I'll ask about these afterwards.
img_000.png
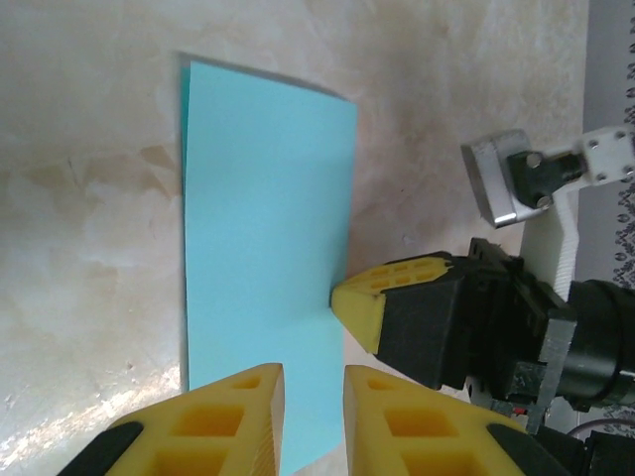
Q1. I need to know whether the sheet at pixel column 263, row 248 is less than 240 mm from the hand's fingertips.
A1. Yep

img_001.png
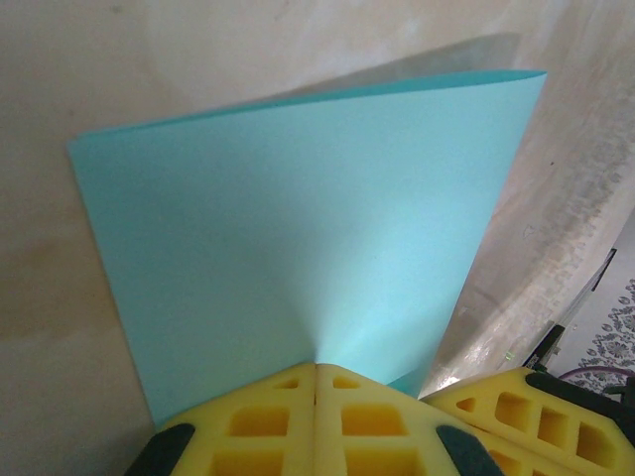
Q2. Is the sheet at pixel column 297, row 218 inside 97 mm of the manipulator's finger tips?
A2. Yep

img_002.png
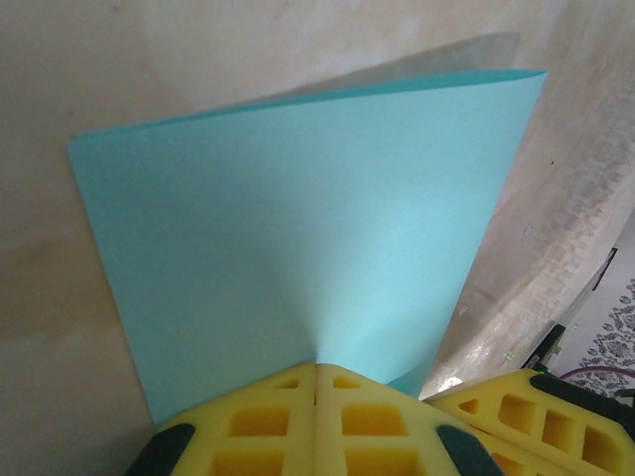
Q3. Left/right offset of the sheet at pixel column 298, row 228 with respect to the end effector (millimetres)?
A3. Left by 3 mm

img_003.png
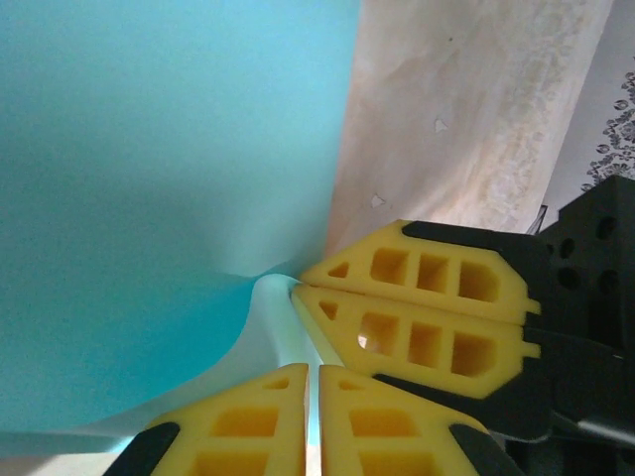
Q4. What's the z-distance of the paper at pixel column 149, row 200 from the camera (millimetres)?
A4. Around 75 mm

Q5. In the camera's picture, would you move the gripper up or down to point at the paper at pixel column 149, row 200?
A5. Up

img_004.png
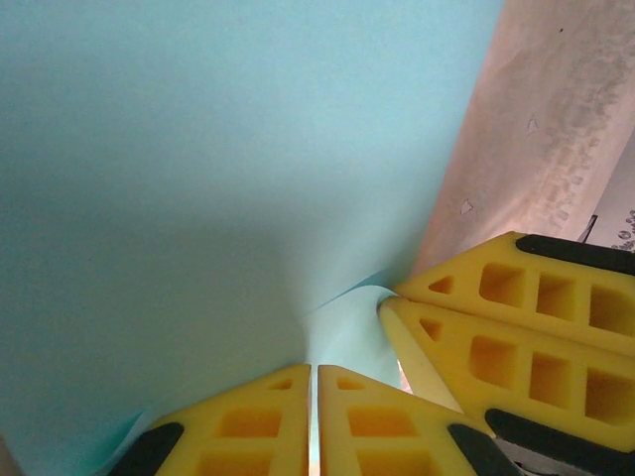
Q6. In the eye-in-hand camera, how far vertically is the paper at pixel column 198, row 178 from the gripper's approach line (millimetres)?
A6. Up by 56 mm

